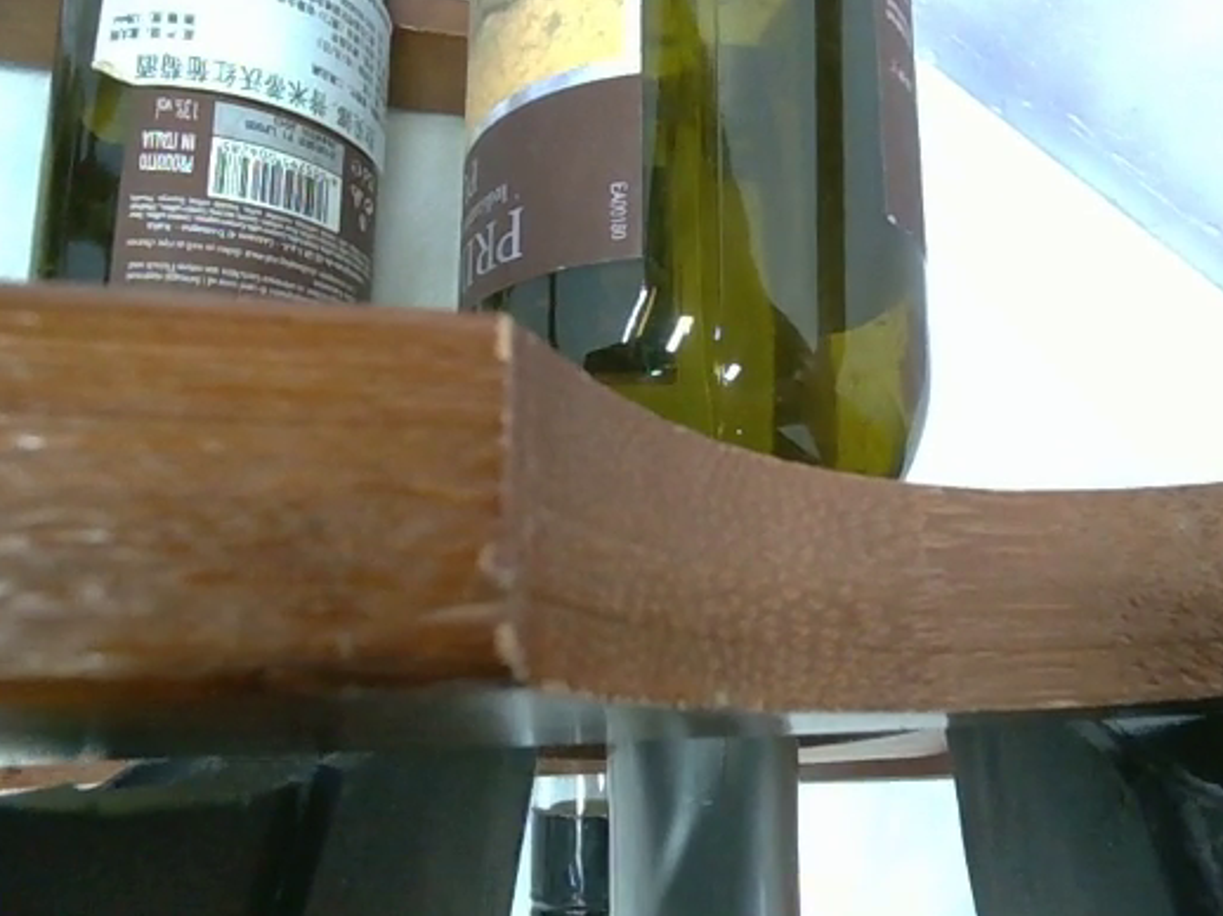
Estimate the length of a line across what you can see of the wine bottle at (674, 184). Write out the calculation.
Real span ≈ 6.7 cm
Edge pixels: (466, 184), (919, 184)
Span in the image = 919 - 466 = 453 px
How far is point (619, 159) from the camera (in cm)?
13.3
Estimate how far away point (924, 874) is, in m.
0.304
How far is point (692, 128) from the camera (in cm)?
13.5
